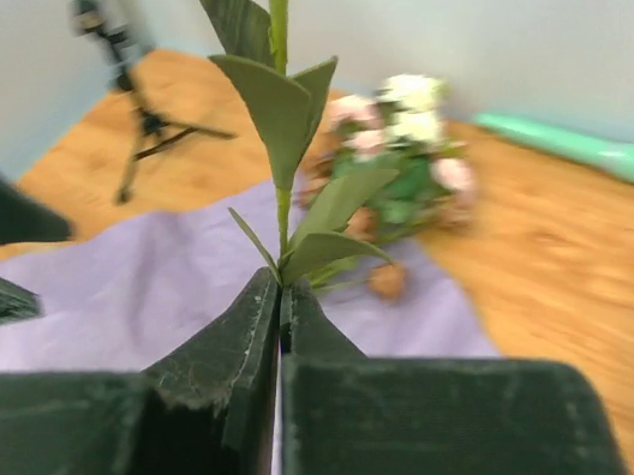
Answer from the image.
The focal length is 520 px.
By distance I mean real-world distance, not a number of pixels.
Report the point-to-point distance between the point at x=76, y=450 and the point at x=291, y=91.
About 0.089m.

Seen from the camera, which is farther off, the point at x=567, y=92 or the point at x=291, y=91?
The point at x=567, y=92.

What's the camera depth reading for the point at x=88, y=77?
About 0.895m.

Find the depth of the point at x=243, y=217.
About 0.679m.

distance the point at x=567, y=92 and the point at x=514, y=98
About 0.064m.

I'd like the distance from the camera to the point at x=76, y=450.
About 0.031m.

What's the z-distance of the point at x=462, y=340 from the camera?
About 0.537m.

